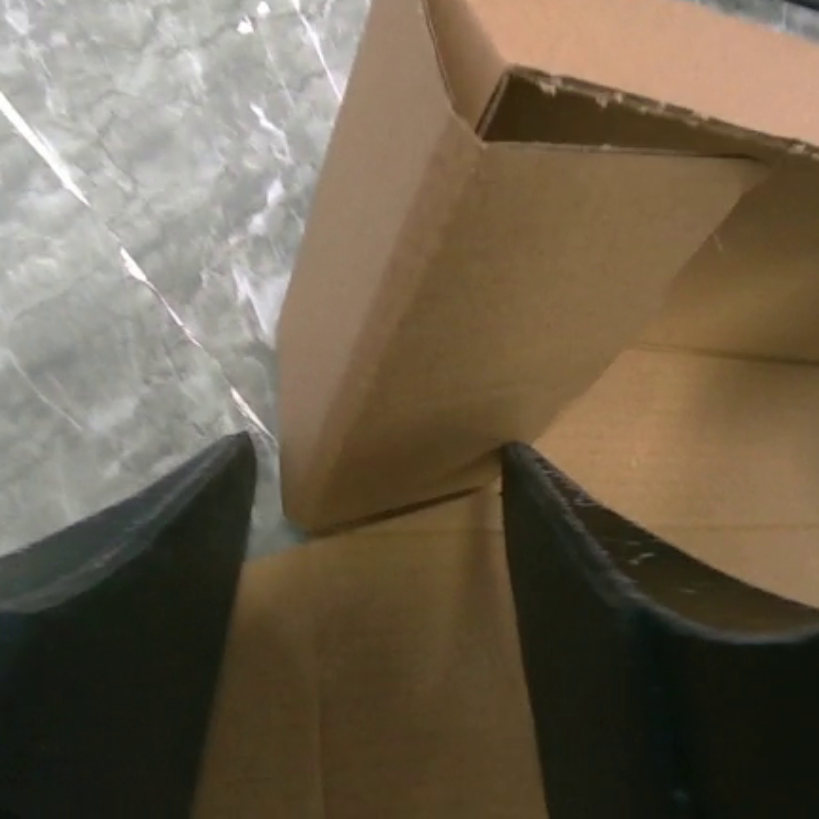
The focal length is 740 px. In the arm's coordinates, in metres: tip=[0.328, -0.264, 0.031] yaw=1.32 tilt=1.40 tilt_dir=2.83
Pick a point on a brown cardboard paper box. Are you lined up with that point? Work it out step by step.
Brown cardboard paper box: pixel (602, 233)
Spot straight below the gripper: (374, 457)
Error right in the image ≈ 0.010 m
Error up in the image ≈ 0.007 m
Image right, in the arm's axes = (cos(yaw), sin(yaw)) = (cos(1.32), sin(1.32)) = (0.248, 0.969)
Image up, in the arm's axes = (-sin(yaw), cos(yaw)) = (-0.969, 0.248)
Move = error right * image right + error up * image up = 0.010 * (0.248, 0.969) + 0.007 * (-0.969, 0.248) = (-0.004, 0.011) m
New position = tip + move = (0.328, -0.264) + (-0.004, 0.011) = (0.324, -0.253) m
Distance to move = sqrt((-0.004)^2 + 0.011^2) = 0.012 m
Lined up (within 0.02 m)? 0.012 < 0.02, so yes
